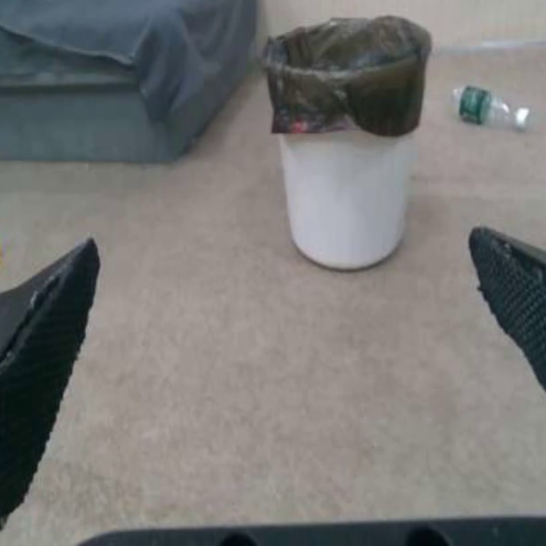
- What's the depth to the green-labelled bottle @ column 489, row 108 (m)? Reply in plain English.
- Seen from the camera, the green-labelled bottle @ column 489, row 108 lies at a depth of 1.03 meters.
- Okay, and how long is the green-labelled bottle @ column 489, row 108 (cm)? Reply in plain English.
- Physically, the green-labelled bottle @ column 489, row 108 is about 17 centimeters in length.
